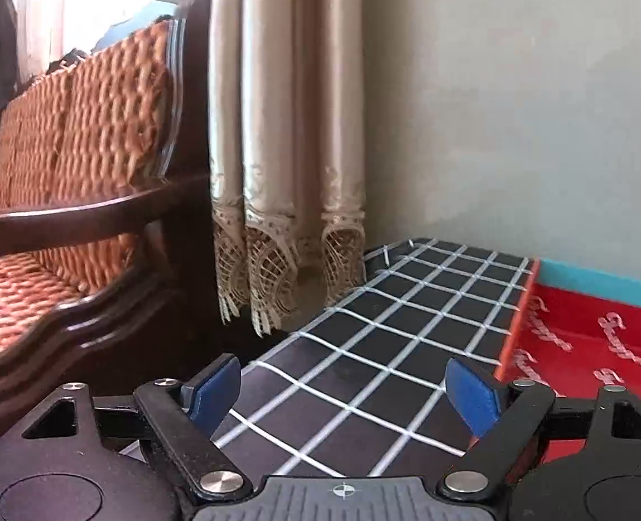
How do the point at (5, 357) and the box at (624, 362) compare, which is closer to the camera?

the box at (624, 362)

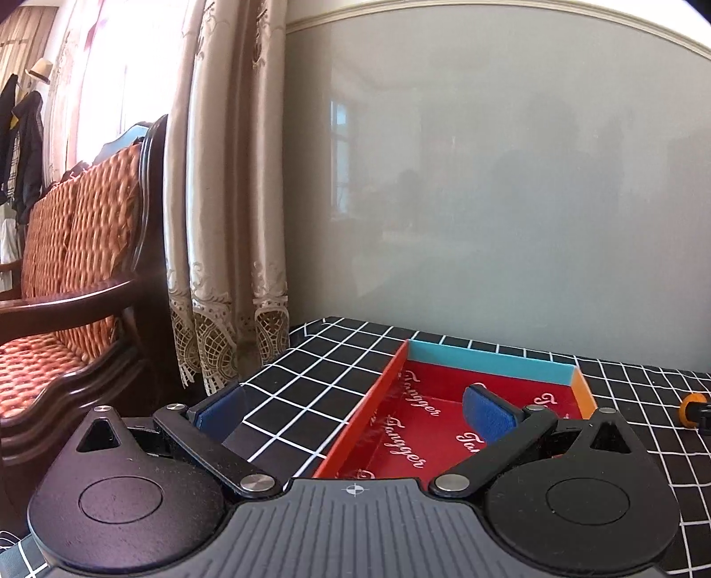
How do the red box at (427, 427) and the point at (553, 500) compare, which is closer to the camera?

the point at (553, 500)

